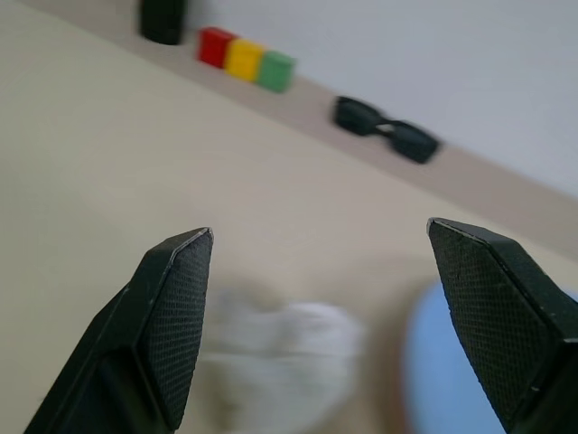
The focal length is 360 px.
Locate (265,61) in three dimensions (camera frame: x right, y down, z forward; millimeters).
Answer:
(-20, -191, 435)

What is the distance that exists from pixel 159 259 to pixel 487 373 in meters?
0.072

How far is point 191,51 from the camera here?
474 mm

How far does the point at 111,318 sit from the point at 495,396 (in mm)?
75

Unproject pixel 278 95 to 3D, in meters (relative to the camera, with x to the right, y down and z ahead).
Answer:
(-0.004, -0.150, 0.441)

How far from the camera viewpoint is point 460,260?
0.275 ft

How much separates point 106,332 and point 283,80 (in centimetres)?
42.4

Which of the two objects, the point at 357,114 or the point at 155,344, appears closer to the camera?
the point at 155,344

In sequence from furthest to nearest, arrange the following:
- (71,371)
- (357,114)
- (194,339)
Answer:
1. (357,114)
2. (194,339)
3. (71,371)

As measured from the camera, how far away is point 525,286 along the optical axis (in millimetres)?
64

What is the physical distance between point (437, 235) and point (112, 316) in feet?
0.266

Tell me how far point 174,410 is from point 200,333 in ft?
0.064

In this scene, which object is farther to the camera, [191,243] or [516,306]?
[191,243]

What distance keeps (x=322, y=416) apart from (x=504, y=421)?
7.1cm

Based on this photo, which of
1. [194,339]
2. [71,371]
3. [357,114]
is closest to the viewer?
[71,371]

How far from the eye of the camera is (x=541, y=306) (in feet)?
0.197

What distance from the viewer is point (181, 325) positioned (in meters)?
0.073

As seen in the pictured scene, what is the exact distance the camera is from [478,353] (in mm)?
76

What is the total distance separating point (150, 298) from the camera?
6.4 cm

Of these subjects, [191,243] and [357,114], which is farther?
[357,114]

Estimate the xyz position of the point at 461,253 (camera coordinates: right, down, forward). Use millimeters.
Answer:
(42, 9, 83)

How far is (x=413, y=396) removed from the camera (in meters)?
0.121

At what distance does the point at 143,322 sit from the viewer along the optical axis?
0.060 metres
